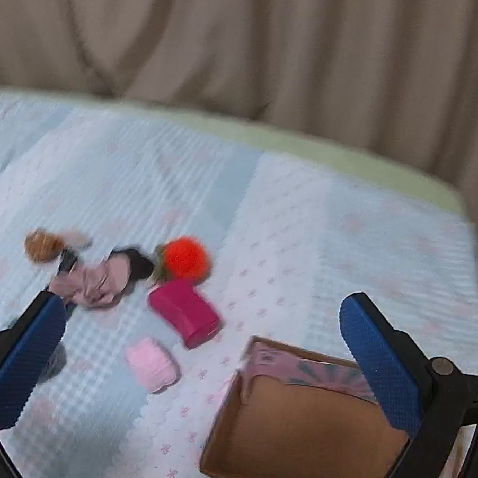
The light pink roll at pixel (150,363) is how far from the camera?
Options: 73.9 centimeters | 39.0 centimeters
39.0 centimeters
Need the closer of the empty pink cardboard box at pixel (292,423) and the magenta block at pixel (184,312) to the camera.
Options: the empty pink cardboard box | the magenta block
the empty pink cardboard box
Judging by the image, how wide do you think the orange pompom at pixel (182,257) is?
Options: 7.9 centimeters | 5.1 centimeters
7.9 centimeters
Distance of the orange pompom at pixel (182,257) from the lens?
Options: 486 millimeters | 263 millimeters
486 millimeters
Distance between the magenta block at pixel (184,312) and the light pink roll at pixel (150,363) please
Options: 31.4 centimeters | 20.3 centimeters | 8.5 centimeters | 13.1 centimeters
8.5 centimeters
